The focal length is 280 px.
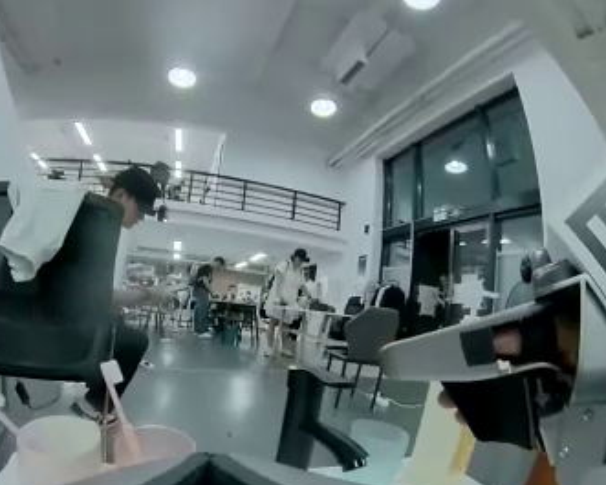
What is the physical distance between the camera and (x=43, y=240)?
0.48m

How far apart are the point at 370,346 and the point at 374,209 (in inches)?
188.32

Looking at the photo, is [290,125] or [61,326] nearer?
[61,326]

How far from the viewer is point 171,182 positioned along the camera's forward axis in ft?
19.34

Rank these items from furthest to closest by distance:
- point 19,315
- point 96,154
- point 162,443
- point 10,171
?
point 96,154, point 10,171, point 19,315, point 162,443

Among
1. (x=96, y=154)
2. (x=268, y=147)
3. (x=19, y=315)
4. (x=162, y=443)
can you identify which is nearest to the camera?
(x=162, y=443)

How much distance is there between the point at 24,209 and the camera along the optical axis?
0.46 metres

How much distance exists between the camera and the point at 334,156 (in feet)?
23.91

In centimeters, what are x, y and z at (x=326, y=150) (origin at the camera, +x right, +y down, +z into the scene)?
(64.5, -229.7, 737.6)

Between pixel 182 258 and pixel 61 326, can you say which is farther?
pixel 182 258

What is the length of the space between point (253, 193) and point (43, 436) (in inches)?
259.20

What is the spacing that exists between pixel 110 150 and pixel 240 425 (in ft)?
20.98

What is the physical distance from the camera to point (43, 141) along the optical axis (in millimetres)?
4383

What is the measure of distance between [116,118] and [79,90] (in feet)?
3.21

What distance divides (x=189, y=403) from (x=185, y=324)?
10.761ft

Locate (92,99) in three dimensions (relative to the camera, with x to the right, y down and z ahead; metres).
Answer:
(-3.968, -3.300, 4.612)

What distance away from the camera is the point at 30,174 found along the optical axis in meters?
2.56

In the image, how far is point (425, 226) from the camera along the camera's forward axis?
5425 millimetres

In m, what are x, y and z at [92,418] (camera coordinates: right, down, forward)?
(-0.919, 0.773, 0.822)

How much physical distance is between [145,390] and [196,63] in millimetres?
5927

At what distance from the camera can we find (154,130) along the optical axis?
5.60 metres

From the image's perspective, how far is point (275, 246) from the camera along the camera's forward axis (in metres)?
6.57
